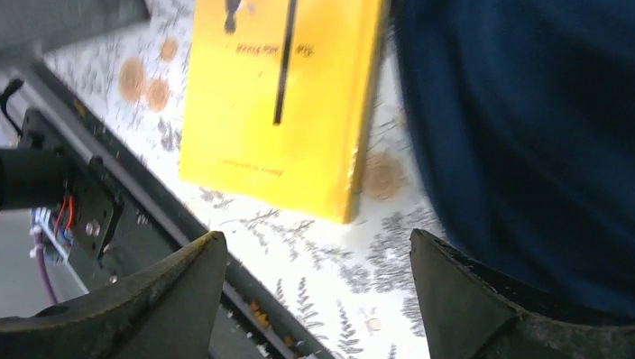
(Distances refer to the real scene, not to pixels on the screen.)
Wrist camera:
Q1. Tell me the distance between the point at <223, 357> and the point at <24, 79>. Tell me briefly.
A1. About 410 millimetres apart.

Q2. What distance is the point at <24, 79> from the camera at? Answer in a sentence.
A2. That's 464 millimetres.

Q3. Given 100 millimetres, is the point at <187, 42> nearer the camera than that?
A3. no

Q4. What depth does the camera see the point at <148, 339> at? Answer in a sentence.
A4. The camera is 82 millimetres from the point at <148, 339>.

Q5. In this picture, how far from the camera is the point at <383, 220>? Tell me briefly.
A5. 231 millimetres from the camera.

